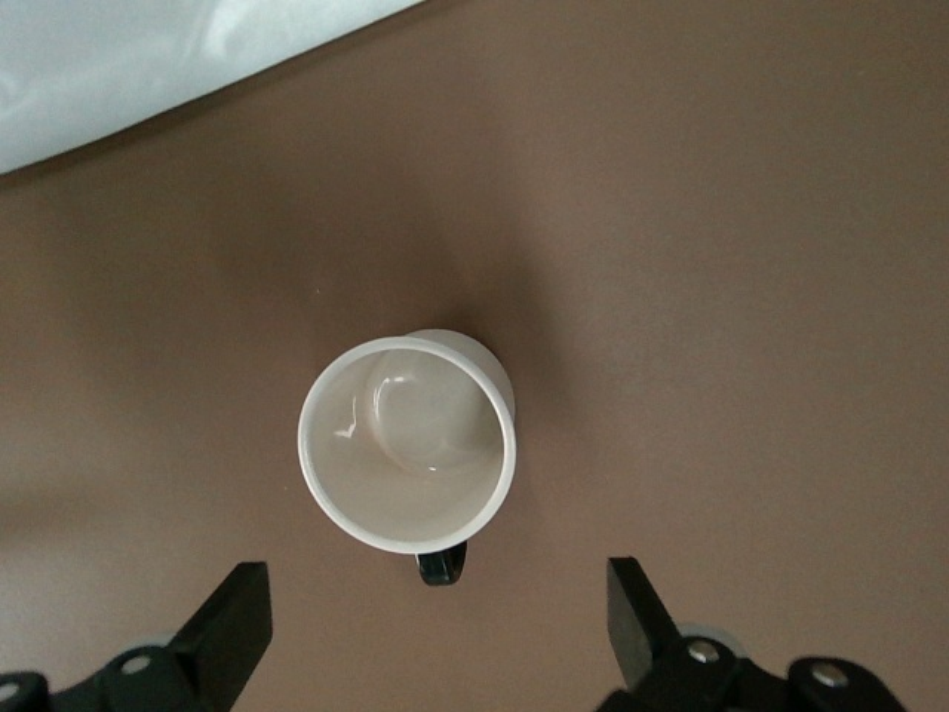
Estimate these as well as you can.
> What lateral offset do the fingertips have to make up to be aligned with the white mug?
2.7cm left
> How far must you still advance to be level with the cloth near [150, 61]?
17.7cm
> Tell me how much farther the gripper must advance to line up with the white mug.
16.4cm
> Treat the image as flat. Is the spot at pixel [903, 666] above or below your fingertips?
below
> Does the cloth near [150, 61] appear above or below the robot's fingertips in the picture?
above
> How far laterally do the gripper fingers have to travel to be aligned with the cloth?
16.9cm left
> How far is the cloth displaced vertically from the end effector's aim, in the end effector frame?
20.5cm up
